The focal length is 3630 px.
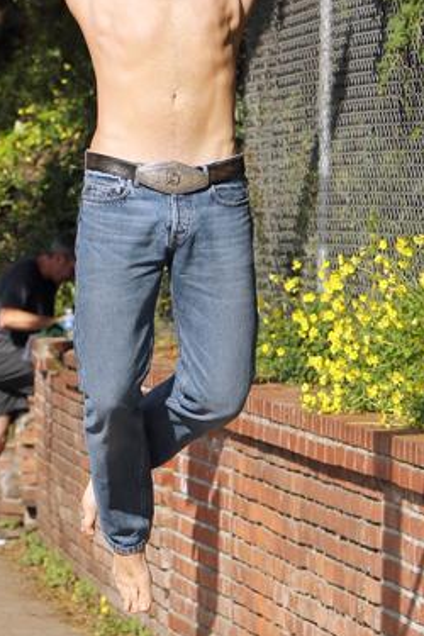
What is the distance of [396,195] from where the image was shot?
14831mm

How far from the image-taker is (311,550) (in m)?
13.7

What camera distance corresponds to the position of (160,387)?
10.2 metres

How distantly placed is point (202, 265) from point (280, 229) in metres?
8.01

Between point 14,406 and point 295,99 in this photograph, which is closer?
point 295,99

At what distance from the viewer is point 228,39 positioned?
9.63 meters

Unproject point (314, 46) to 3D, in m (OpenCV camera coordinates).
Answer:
(0.47, -1.25, 16.70)

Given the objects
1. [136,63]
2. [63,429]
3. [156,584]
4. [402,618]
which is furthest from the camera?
[63,429]

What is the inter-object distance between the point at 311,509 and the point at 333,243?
9.04 ft

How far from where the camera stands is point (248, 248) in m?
9.64

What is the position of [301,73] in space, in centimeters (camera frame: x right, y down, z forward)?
(42, -115, 1711)

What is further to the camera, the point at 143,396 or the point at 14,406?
the point at 14,406

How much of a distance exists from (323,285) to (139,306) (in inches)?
251

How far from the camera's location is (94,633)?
736 inches

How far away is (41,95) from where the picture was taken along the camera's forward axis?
29.9 metres

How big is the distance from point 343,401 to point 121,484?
3598mm

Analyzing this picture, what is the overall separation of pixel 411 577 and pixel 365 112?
4.21 metres

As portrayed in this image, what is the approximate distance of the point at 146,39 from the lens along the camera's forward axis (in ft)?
31.0

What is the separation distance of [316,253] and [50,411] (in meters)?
6.55

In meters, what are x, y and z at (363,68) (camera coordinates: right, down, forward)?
(0.65, -1.07, 15.55)

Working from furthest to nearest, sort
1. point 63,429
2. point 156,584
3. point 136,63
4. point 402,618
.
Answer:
1. point 63,429
2. point 156,584
3. point 402,618
4. point 136,63

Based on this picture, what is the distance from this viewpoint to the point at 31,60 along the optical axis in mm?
30297
